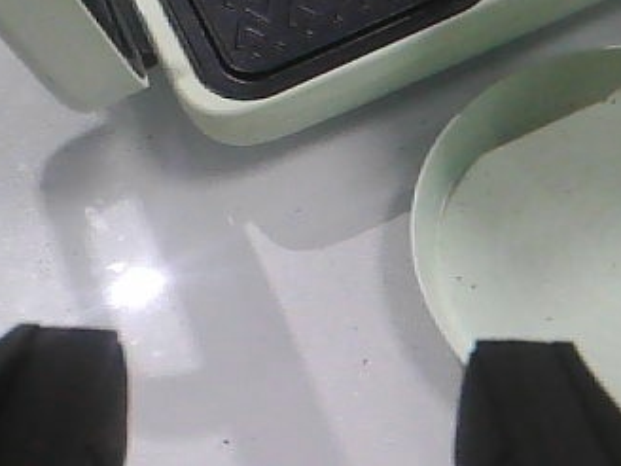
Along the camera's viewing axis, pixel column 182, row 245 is 41.4cm out.
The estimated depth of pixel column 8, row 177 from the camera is 44.4cm.
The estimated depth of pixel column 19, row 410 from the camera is 9.7cm.
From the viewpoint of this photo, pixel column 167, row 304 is 40.0cm away.
